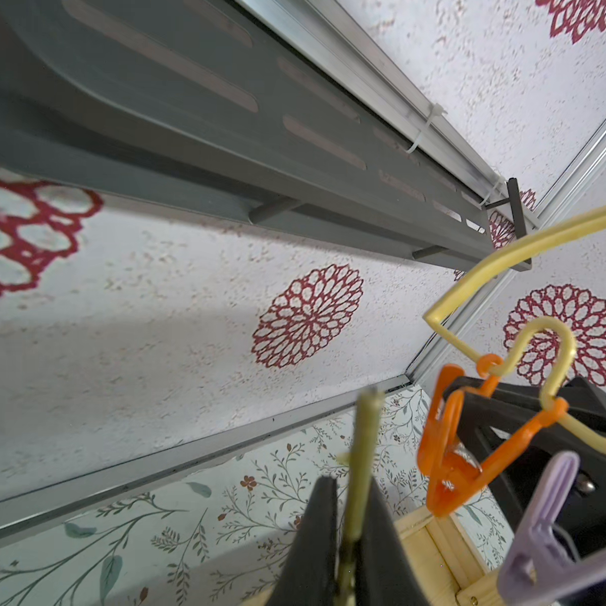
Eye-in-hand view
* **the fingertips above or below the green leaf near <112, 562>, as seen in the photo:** above
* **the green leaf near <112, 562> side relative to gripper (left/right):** left
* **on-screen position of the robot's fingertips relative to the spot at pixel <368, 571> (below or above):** above
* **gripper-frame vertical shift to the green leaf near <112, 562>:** 237 mm down
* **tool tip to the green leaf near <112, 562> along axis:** 105 mm
